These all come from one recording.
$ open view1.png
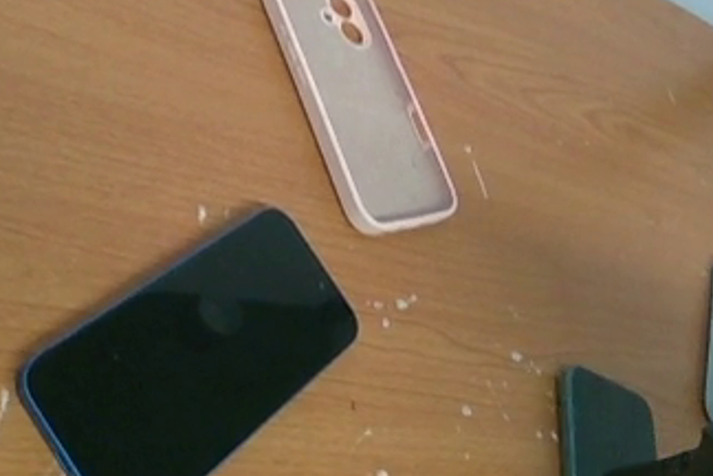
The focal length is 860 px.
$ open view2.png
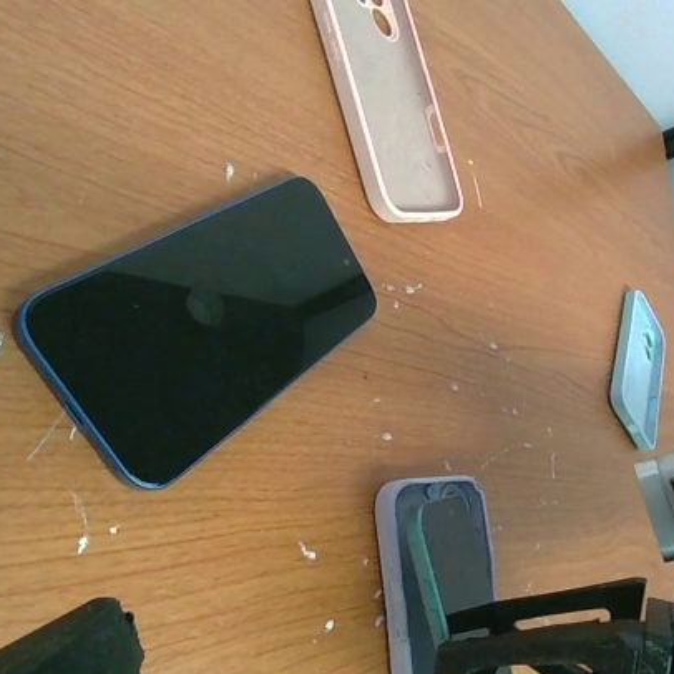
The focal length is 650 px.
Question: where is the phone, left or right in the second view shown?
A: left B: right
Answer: A: left

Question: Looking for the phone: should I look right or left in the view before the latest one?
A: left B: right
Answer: A: left

